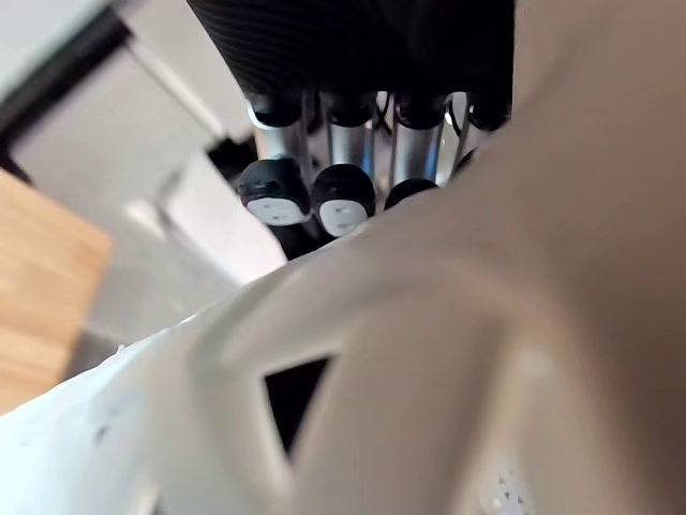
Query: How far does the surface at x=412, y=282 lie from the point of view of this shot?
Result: 0.047m
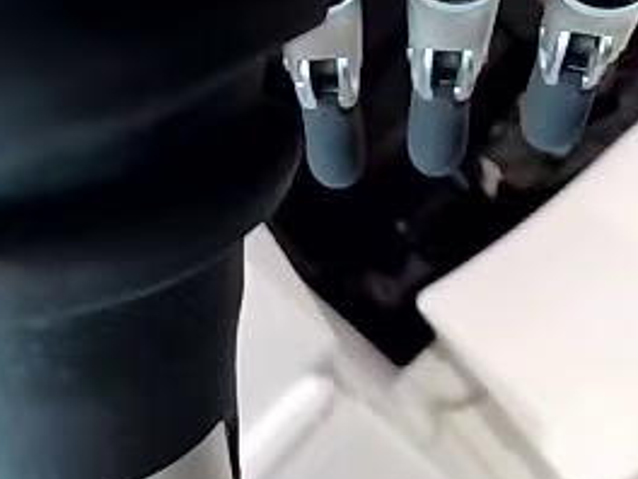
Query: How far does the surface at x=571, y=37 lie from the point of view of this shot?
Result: 0.138m
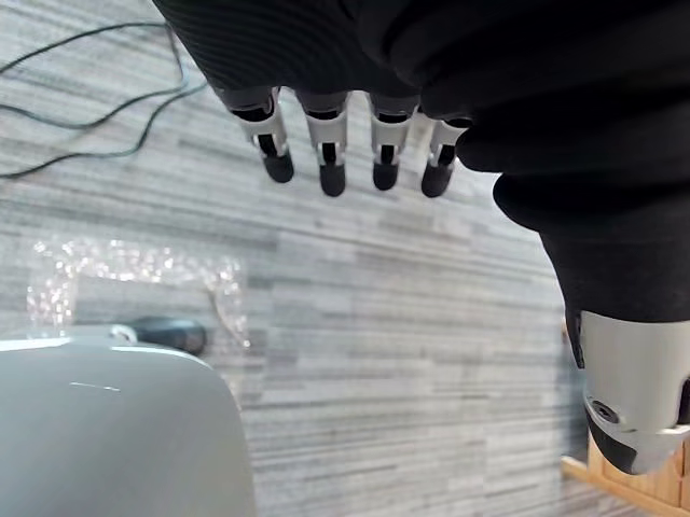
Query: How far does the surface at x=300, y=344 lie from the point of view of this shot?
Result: 0.626m
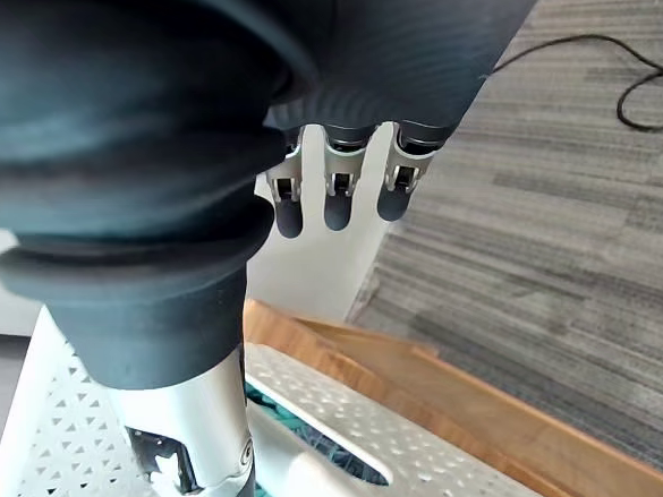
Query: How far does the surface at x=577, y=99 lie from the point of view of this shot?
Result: 0.585m
